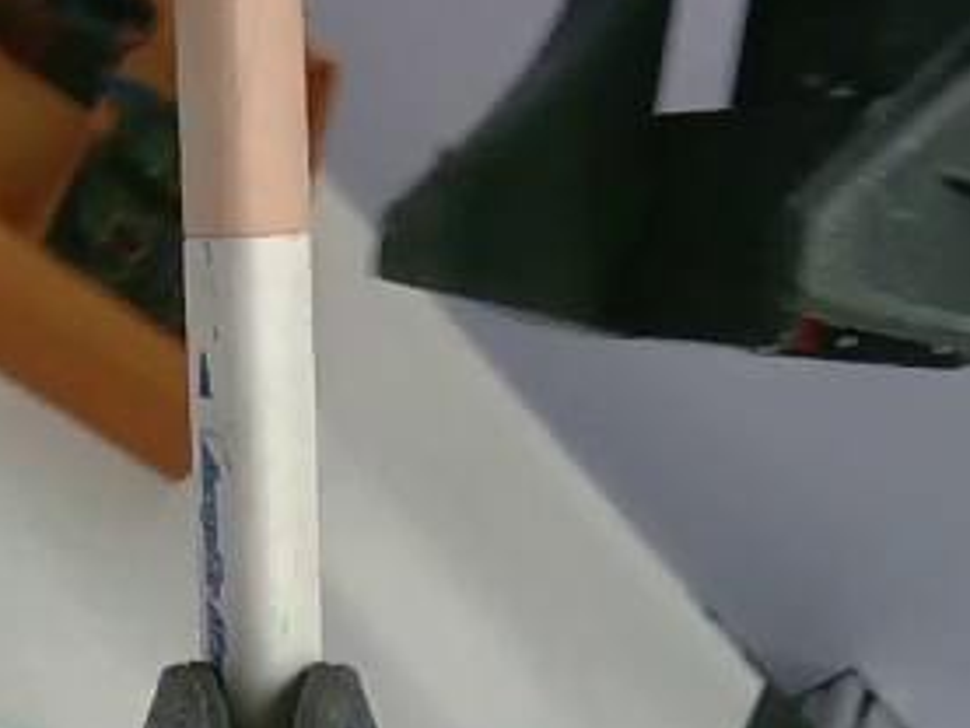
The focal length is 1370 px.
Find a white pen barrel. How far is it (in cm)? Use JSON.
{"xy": [264, 488], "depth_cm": 13.2}
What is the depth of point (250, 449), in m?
0.131
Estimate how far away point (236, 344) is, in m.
0.130
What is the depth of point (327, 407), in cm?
56.6
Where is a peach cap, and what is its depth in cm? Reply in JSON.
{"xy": [239, 61], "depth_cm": 12.4}
